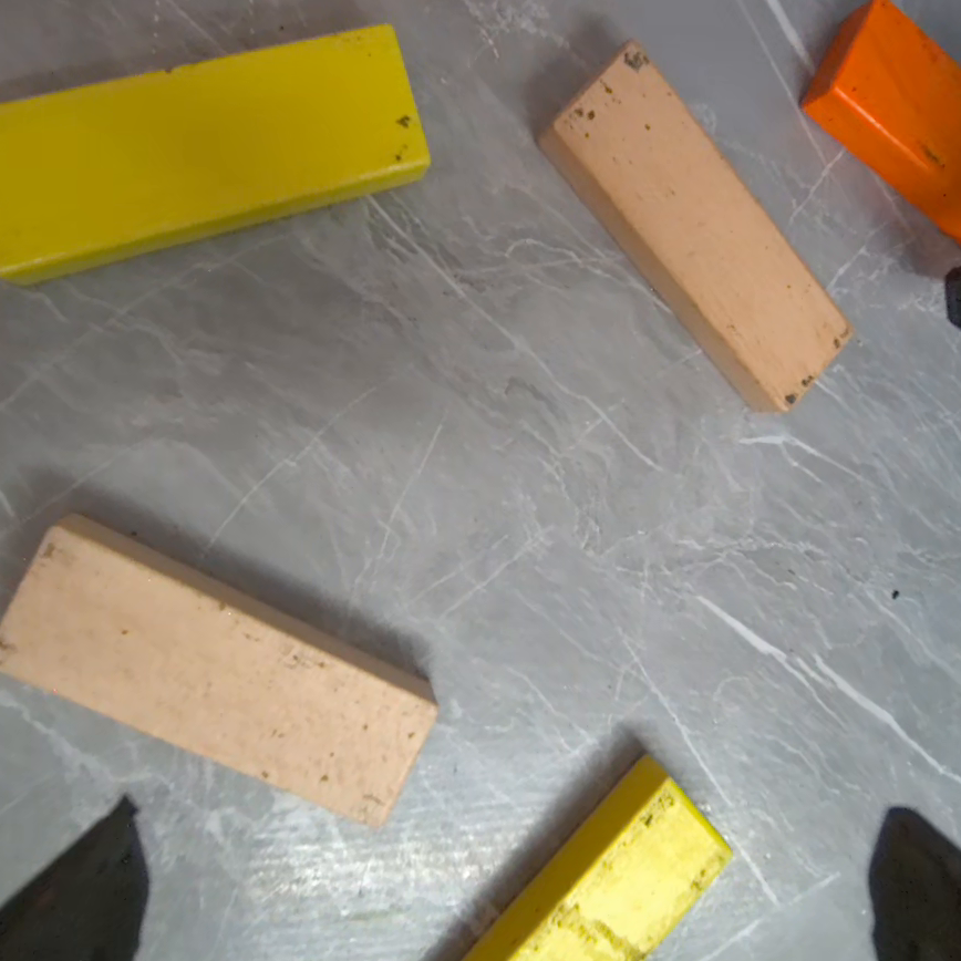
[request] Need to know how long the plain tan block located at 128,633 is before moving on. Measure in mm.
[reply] Around 89 mm
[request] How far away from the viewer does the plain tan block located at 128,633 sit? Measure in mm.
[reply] Around 154 mm
